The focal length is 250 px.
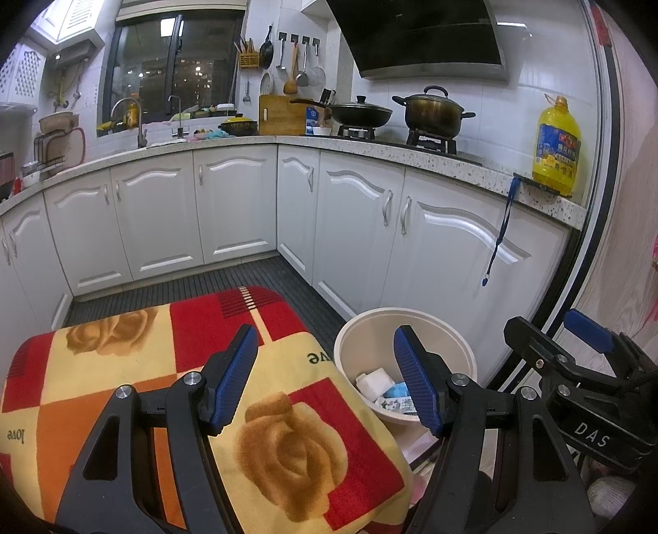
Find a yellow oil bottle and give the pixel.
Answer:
(555, 148)

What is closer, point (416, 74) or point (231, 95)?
point (416, 74)

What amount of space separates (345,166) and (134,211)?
3.360 feet

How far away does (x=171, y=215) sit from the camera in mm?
1098

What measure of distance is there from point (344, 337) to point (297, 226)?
2.853 ft

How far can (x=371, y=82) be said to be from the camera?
4.070ft

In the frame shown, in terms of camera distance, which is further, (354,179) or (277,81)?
(277,81)

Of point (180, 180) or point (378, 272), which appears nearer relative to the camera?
point (378, 272)

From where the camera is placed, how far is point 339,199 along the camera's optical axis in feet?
2.92

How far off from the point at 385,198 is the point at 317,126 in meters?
0.99

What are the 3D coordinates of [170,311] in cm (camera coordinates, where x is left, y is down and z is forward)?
(24.9, 6.8, 34.8)

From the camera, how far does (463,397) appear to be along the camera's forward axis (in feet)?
0.22

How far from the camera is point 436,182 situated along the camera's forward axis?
54.3 centimetres

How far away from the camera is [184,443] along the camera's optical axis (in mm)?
46

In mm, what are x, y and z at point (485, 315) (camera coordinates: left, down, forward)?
(-375, 108, 505)

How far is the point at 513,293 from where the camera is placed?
0.43 metres

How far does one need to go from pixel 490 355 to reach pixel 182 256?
4.682 ft

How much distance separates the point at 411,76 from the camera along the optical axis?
99.3 centimetres

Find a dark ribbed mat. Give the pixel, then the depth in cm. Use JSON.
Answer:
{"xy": [198, 288], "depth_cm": 122.9}
